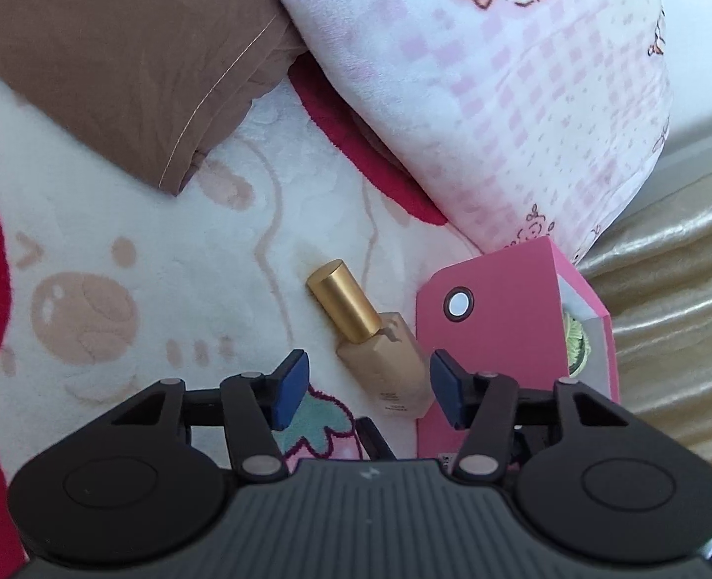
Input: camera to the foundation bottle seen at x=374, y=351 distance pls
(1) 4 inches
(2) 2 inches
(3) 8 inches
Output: (3) 8 inches
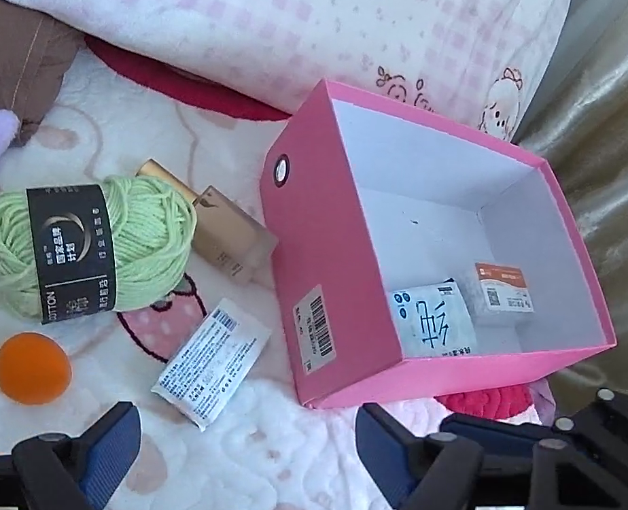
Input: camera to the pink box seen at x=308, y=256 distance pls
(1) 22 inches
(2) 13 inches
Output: (2) 13 inches
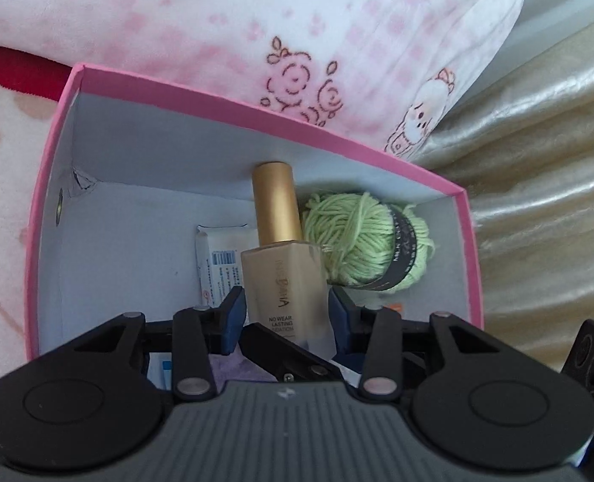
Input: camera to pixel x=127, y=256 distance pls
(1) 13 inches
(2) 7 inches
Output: (2) 7 inches
